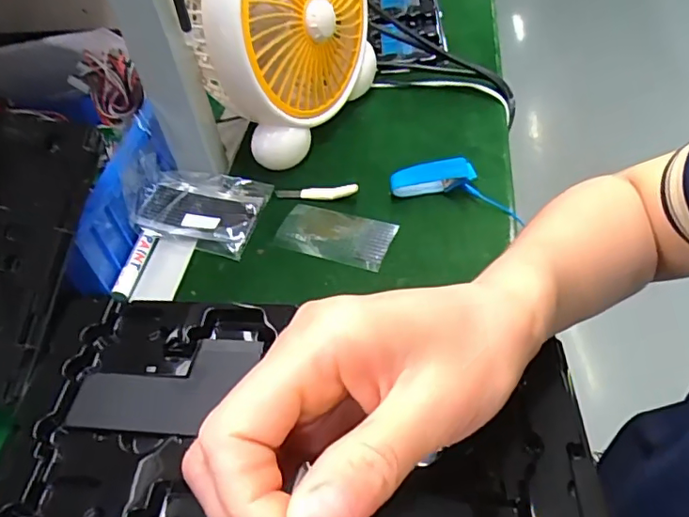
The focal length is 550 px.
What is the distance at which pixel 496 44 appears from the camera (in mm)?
728

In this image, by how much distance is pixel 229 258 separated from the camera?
507mm

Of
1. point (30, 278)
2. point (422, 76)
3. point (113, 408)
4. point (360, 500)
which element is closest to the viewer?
point (360, 500)

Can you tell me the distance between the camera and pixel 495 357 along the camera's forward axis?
17.6cm

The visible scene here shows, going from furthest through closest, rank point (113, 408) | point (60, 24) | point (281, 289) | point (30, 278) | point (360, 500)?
point (60, 24) > point (281, 289) > point (30, 278) > point (113, 408) > point (360, 500)

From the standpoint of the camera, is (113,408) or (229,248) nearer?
(113,408)

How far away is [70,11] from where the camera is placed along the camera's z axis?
567 mm

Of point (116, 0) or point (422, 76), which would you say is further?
point (422, 76)

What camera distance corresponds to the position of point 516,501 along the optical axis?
244mm

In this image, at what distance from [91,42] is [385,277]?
0.359 m

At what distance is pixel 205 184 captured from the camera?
1.833ft

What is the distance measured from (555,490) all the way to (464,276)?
244mm

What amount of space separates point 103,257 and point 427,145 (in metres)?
0.342

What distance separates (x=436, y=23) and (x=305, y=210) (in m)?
0.389

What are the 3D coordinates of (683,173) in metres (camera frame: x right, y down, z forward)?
(0.195, -0.049, 0.309)

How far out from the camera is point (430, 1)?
800 millimetres

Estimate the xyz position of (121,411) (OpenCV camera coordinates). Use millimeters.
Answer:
(-118, 81, 292)

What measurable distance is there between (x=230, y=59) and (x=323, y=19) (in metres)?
0.100

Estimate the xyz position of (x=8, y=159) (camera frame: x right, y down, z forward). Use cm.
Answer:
(-26.0, -7.7, 42.9)

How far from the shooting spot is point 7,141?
431mm

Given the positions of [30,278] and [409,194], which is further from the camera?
[409,194]

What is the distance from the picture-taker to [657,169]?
0.346 m

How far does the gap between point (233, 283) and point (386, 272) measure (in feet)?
0.449
